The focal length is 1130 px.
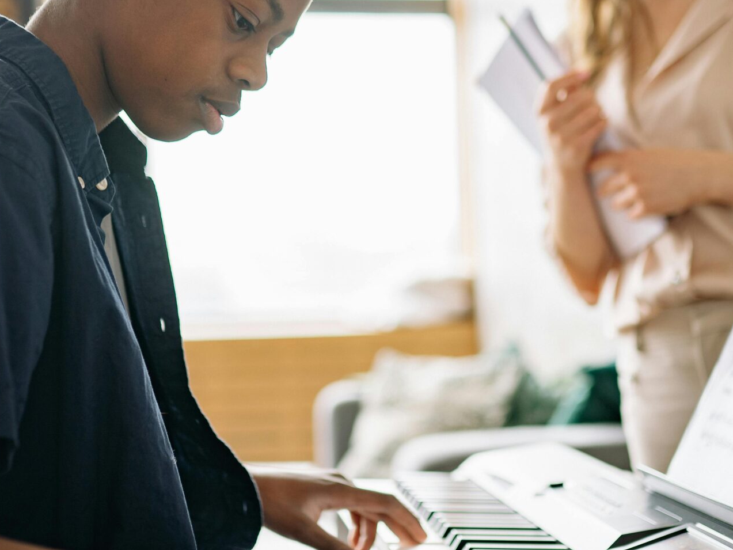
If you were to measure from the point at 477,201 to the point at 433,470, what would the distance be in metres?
2.79

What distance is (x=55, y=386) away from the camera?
84 cm

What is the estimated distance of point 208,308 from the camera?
214 inches

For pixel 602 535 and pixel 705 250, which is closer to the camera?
pixel 602 535

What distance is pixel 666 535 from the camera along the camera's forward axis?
1.03 m

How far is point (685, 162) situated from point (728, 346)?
423mm

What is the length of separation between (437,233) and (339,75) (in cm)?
92

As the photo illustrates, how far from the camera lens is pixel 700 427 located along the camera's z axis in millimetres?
1136

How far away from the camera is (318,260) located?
5523 mm

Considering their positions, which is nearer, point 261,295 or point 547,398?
point 547,398

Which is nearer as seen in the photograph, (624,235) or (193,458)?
(193,458)

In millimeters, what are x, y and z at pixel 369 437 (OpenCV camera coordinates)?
(12, 518, 3602)

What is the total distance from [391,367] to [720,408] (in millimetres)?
2859

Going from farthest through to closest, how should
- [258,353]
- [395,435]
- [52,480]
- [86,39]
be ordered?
[258,353] → [395,435] → [86,39] → [52,480]

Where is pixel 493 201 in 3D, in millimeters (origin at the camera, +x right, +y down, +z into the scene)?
(573, -333, 5066)

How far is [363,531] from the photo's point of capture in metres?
1.30

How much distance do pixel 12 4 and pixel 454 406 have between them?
2948 millimetres

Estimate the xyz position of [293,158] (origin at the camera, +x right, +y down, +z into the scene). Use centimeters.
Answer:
(-35, -56, 547)

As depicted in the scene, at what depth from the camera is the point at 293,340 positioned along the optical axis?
510 centimetres

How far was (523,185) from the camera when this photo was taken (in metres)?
4.52

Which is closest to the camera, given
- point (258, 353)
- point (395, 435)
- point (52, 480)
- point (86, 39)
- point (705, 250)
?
point (52, 480)

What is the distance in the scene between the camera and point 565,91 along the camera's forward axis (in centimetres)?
164

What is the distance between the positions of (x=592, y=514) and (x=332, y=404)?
2925 millimetres
